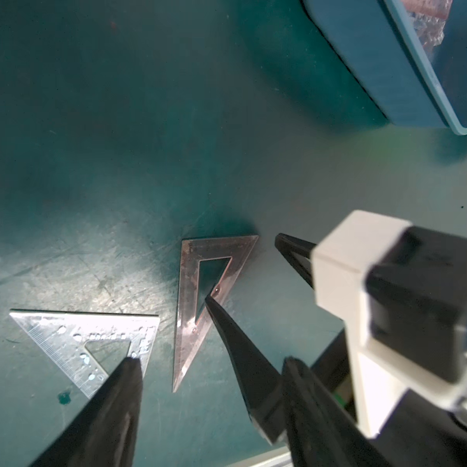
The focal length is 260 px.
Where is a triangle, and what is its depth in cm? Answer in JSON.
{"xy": [59, 331], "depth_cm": 15.4}
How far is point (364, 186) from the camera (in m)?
0.289
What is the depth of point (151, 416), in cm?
20.3
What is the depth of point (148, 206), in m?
0.166
